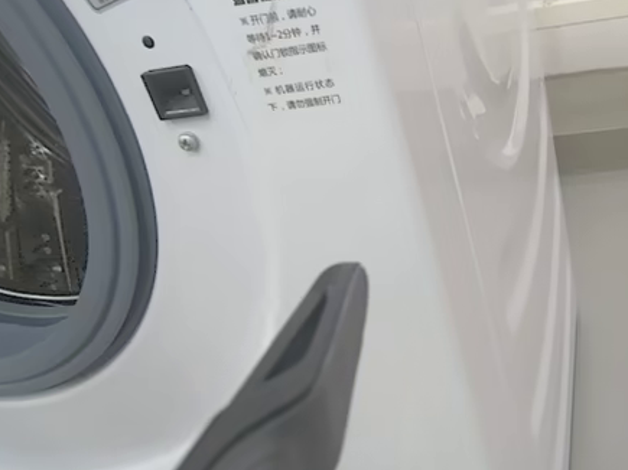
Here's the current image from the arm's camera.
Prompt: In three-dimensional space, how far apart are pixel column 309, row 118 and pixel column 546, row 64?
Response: 108.7 centimetres.

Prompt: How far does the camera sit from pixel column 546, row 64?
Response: 124.2 centimetres.

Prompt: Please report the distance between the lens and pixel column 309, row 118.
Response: 27.6 centimetres.

